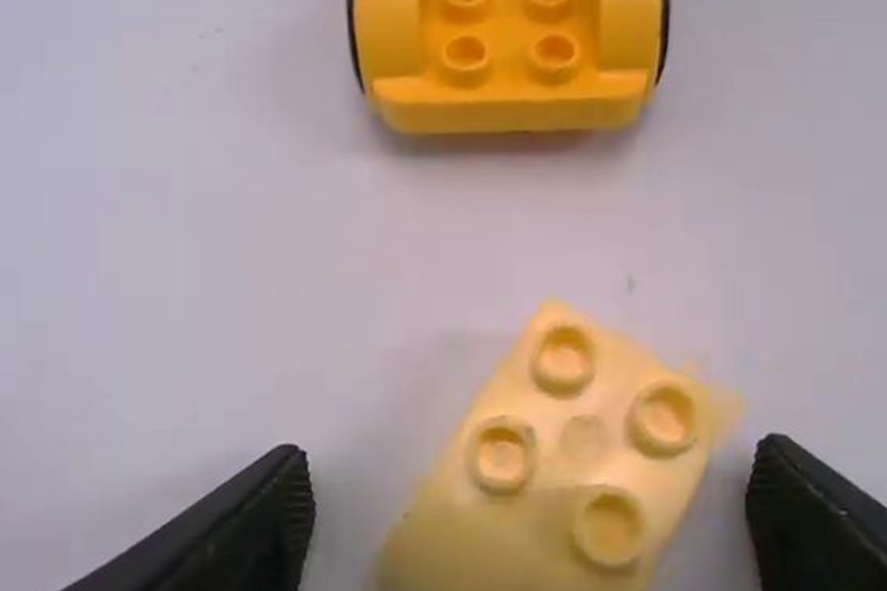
My camera shows the pale yellow four-stud brick; should I move up or down in this frame to point straight at it? Tell me briefly.
Answer:
Up, toward the pale yellow four-stud brick.
Quick one: lateral offset from the jaws to the pale yellow four-stud brick? Tell me briefly.
Answer:
Estimate: 0.008 metres to the right.
